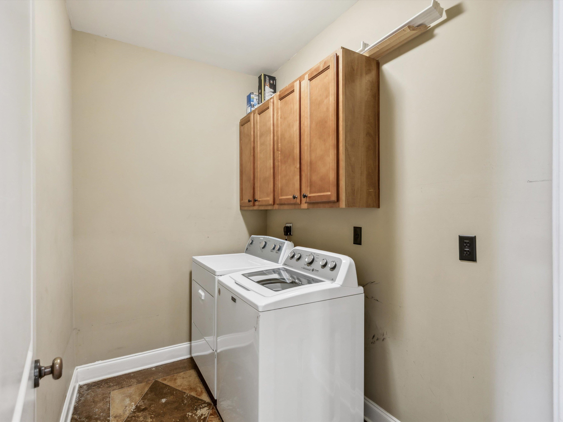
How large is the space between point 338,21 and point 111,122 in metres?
1.85

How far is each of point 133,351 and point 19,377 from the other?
214cm

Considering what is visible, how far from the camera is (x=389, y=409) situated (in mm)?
1631

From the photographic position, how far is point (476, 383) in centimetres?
126

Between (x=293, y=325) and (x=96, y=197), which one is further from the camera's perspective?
(x=96, y=197)

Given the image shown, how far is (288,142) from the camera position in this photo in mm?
1981

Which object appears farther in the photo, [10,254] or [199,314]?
[199,314]

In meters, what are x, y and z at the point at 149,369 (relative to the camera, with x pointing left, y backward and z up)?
(1.05, -2.30, -1.27)

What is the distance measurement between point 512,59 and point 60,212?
2.31 m

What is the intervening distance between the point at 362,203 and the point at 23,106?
4.71ft

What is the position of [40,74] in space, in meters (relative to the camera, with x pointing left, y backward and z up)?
(0.99, -1.18, 0.56)

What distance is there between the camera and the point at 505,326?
3.85 ft

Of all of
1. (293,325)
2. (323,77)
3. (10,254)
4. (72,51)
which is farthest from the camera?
(72,51)

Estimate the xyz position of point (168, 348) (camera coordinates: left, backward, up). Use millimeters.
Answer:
(950, -2420, -1152)

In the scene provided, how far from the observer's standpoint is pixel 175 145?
8.11 ft

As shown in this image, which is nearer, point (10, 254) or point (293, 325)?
point (10, 254)

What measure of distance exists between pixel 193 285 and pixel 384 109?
1906mm

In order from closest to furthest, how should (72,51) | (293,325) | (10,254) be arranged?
(10,254), (293,325), (72,51)

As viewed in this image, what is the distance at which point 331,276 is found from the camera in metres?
1.62

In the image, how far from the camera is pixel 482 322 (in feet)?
4.07

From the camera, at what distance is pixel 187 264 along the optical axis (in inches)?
99.0

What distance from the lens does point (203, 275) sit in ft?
6.81

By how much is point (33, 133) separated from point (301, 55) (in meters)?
2.19
